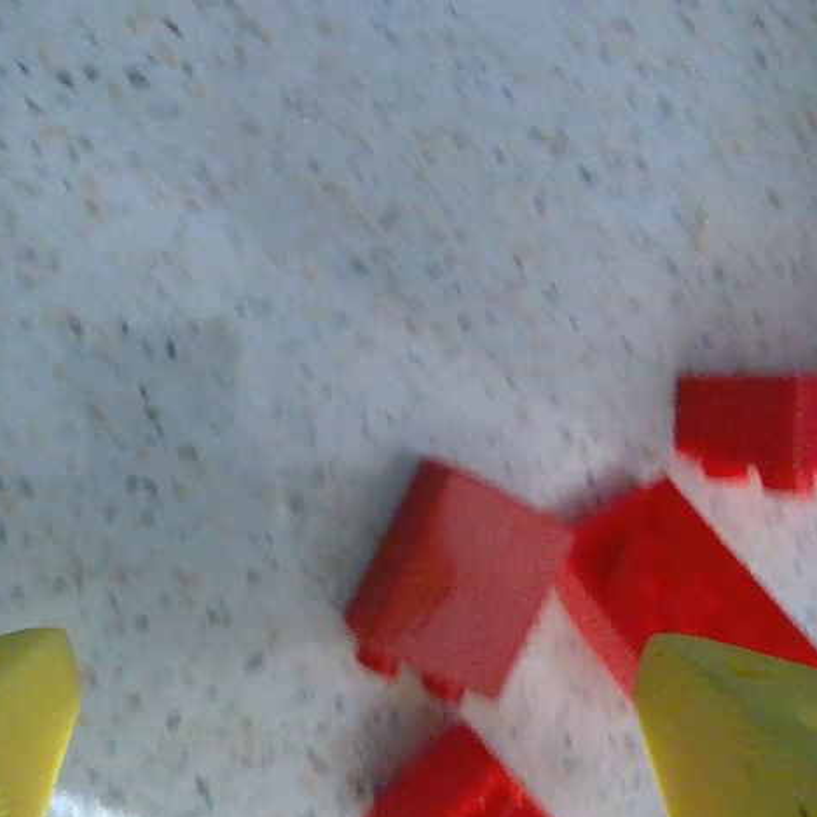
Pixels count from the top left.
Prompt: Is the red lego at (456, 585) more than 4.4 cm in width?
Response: no

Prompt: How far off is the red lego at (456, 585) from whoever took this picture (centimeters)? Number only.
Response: 12.8

